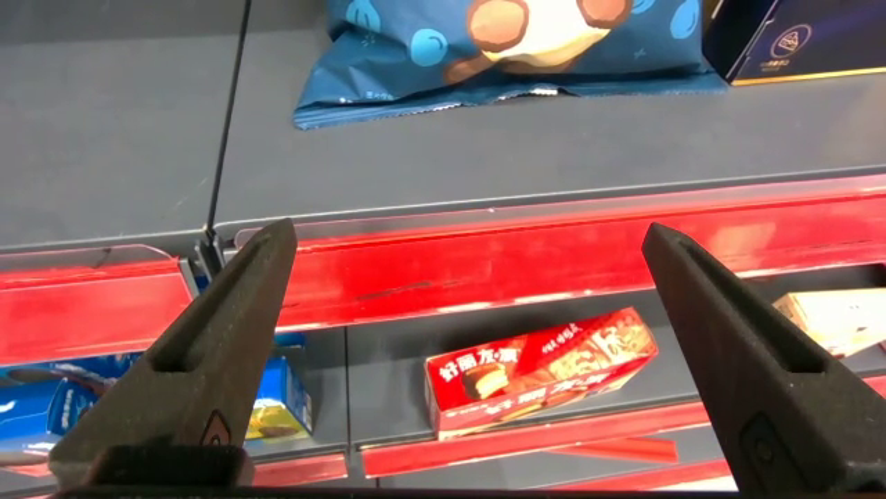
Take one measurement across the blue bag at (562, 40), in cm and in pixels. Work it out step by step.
Actual size: about 17.1 cm
Edge pixels: (316, 64), (700, 27)
Apparent size = sqrt((700 - 316)^2 + (64 - 27)^2) = 386 px
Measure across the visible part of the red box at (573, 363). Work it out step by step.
Actual size: about 24.2 cm
Edge pixels: (431, 400), (655, 343)
Apparent size = sqrt((655 - 431)^2 + (400 - 343)^2) = 231 px
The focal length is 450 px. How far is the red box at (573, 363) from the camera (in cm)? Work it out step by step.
Distance = focal length * actual size / apparent size = 450 * 24.2 / 231 = 47.1 cm
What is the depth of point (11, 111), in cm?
20.6
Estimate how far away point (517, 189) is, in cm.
18.7
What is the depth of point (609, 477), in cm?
59.8
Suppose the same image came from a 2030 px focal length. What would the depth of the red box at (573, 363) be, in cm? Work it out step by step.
Distance = focal length * actual size / apparent size = 2030 * 24.2 / 231 = 212.7 cm
